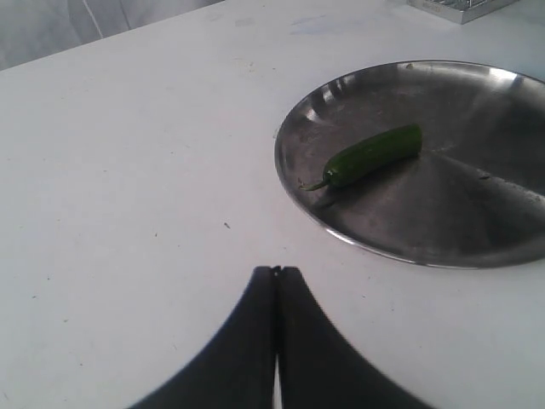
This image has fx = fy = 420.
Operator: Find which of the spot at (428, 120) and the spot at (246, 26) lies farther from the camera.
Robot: the spot at (246, 26)
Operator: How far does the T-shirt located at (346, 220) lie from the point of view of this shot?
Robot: I can't see the T-shirt here.
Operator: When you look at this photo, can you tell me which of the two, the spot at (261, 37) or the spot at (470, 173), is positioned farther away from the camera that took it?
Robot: the spot at (261, 37)
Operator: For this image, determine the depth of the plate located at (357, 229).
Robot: 30.4cm
